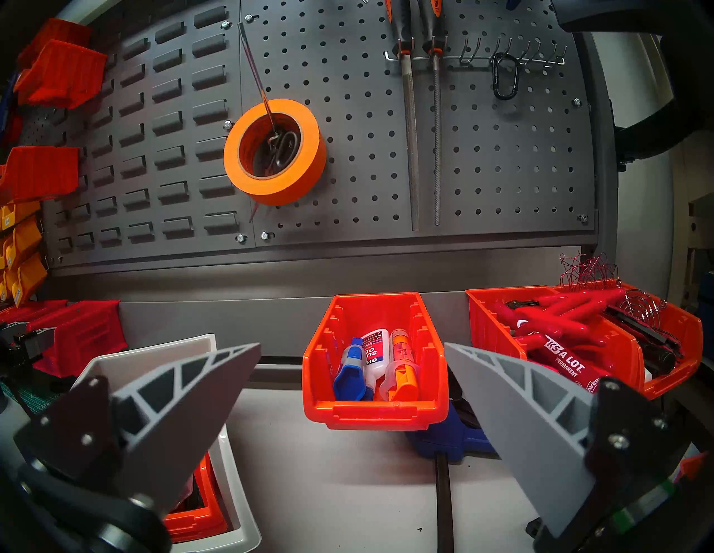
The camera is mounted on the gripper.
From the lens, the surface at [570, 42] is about 10.3in away.
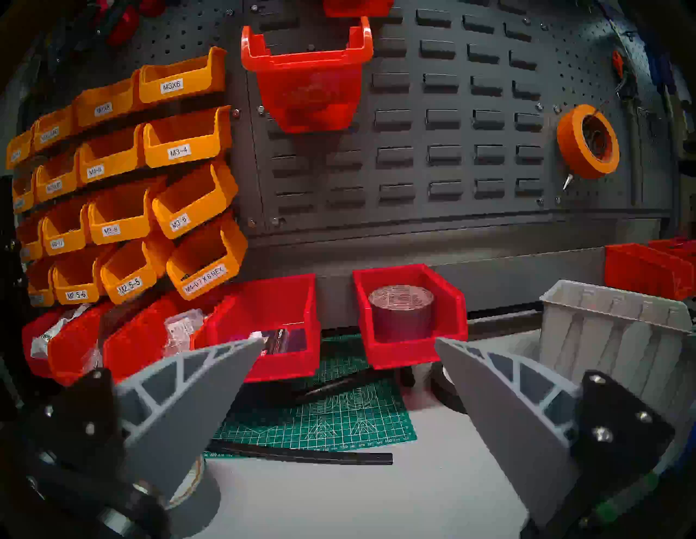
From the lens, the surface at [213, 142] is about 10.5in away.
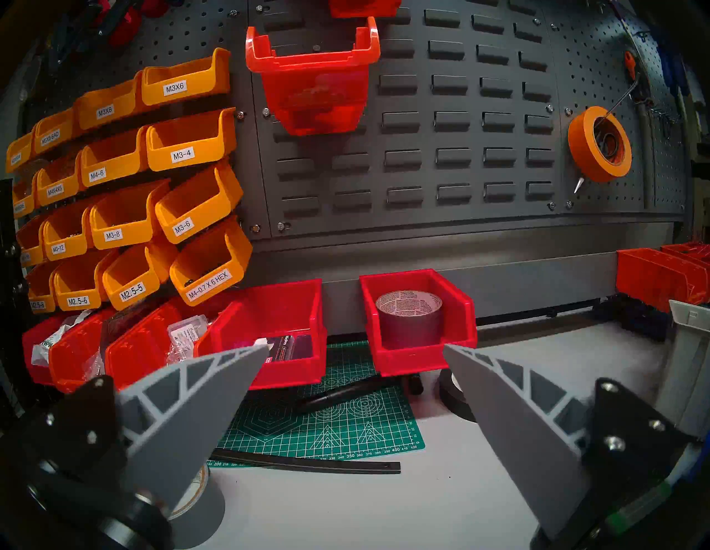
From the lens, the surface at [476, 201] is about 15.2in away.
